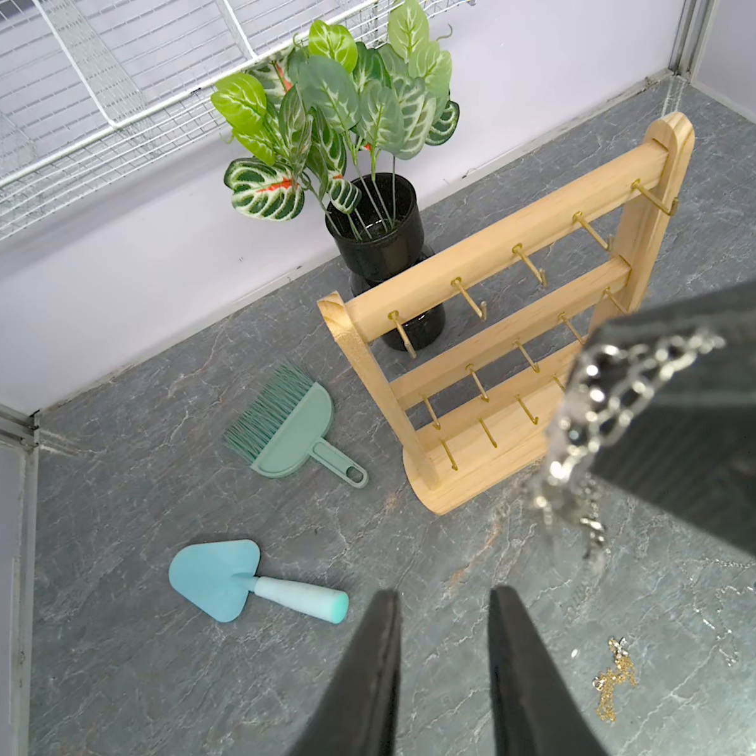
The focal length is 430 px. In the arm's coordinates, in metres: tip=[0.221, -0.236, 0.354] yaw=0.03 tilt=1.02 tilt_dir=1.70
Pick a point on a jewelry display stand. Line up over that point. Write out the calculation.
Jewelry display stand: pixel (547, 217)
Spot straight below the gripper: (496, 639)
Error right in the image ≈ 0.055 m
Error up in the image ≈ 0.193 m
Image right, in the arm's axes = (cos(yaw), sin(yaw)) = (cos(0.03), sin(0.03)) = (1.000, 0.030)
Image up, in the arm's axes = (-sin(yaw), cos(yaw)) = (-0.030, 1.000)
Move = error right × image right + error up × image up = 0.055 × (1.000, 0.030) + 0.193 × (-0.030, 1.000) = (0.049, 0.195) m
New position = tip + move = (0.221, -0.236) + (0.049, 0.195) = (0.270, -0.041) m
Distance to move = √(0.049² + 0.195²) = 0.201 m
Already lined up (within 0.02 m)? 0.201 ≥ 0.02, so no
